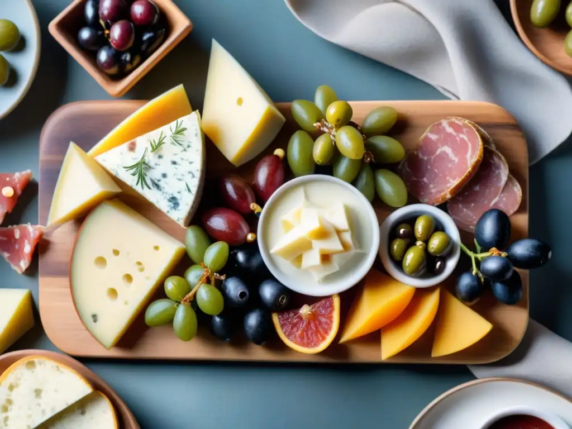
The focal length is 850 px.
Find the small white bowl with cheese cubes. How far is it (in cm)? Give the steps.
Position in the image: (318, 235)
Opposite edges: (272, 194), (363, 276)
Apparent span = sqrt((363 - 272)^2 + (276 - 194)^2) = 122 px
True span: about 9.2 cm
Depth = focal length * true span / apparent span = 850 * 9.2 / 122 = 64.1 cm
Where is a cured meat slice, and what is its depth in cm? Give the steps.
Position in the image: (443, 161)
Opposite edges: (414, 195), (471, 124)
Apparent span = sqrt((471 - 414)^2 + (195 - 124)^2) = 91 px
True span: about 7.0 cm
Depth = focal length * true span / apparent span = 850 * 7.0 / 91 = 65.4 cm
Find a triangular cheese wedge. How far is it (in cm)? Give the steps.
Position in the image: (164, 166)
Opposite edges: (116, 147), (203, 184)
Apparent span = sqrt((203 - 116)^2 + (184 - 147)^2) = 95 px
True span: about 7.3 cm
Depth = focal length * true span / apparent span = 850 * 7.3 / 95 = 65.3 cm
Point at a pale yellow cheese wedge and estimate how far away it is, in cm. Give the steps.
Position in the image: (79, 187)
Opposite edges: (58, 223), (94, 160)
Apparent span = sqrt((94 - 58)^2 + (223 - 160)^2) = 73 px
True span: about 5.7 cm
Depth = focal length * true span / apparent span = 850 * 5.7 / 73 = 66.4 cm
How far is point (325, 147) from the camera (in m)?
0.64
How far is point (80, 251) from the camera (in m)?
0.67
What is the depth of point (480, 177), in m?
0.67
